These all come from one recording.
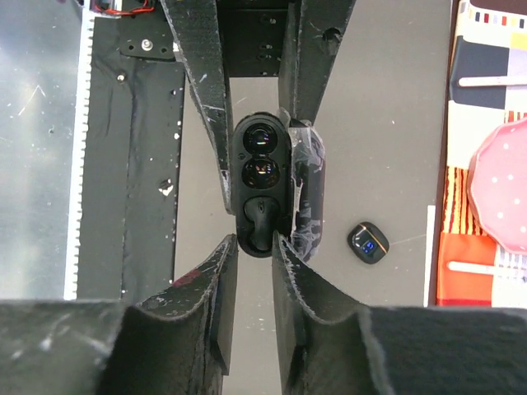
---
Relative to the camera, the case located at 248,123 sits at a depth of one hundred thirty-five millimetres.
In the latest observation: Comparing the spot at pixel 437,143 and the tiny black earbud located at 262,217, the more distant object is the spot at pixel 437,143.
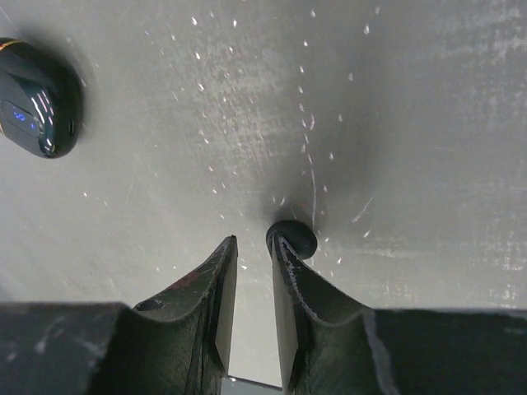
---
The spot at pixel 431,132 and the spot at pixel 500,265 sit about sixty-five millimetres from each other.
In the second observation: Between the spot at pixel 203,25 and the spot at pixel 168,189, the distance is eighty-five millimetres.
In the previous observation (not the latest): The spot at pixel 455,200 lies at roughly four hundred forty-three millimetres from the camera.
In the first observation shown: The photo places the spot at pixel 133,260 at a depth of four hundred one millimetres.
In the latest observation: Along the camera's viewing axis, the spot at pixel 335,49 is one hundred five millimetres out.
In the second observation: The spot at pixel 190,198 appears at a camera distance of one hundred seventy millimetres.
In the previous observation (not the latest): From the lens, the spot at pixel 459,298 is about four hundred forty-seven millimetres away.
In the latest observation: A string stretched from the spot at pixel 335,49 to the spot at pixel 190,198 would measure one hundred two millimetres.
